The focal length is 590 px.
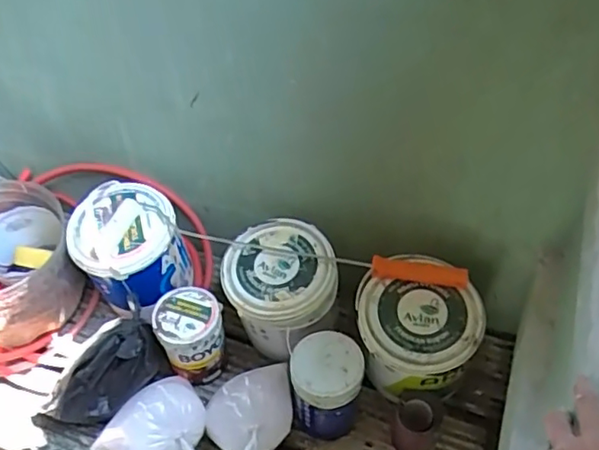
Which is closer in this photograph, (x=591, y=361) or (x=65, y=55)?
(x=591, y=361)

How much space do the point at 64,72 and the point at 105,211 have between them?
24.8 cm

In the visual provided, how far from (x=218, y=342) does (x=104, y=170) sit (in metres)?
0.394

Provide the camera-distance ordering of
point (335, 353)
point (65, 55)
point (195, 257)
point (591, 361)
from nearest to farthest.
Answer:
point (591, 361) → point (335, 353) → point (65, 55) → point (195, 257)

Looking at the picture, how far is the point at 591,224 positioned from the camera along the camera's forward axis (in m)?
0.562

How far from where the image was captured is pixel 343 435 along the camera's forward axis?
37.85 inches

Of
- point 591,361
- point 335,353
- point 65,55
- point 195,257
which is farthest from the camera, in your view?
point 195,257

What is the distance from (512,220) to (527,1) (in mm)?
353

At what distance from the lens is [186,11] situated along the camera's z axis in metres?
0.707

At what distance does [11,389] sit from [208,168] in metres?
0.515

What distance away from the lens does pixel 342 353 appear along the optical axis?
0.871m

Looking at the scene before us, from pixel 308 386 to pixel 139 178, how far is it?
48.7 cm

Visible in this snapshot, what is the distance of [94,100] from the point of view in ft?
3.408

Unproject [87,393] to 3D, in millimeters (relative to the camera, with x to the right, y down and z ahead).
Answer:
(-334, 266, 924)

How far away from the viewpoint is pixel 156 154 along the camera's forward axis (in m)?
1.106

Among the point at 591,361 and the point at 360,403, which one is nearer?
the point at 591,361

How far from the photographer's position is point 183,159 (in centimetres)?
109.2

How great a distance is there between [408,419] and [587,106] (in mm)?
504

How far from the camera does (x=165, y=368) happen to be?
1.008m

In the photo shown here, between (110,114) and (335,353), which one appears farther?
(110,114)

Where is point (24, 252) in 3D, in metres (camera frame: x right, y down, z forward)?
(-0.464, 0.046, 0.990)

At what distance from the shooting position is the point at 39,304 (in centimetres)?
100.1

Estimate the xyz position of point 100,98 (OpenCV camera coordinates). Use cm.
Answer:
(-34.8, -22.2, 102.7)
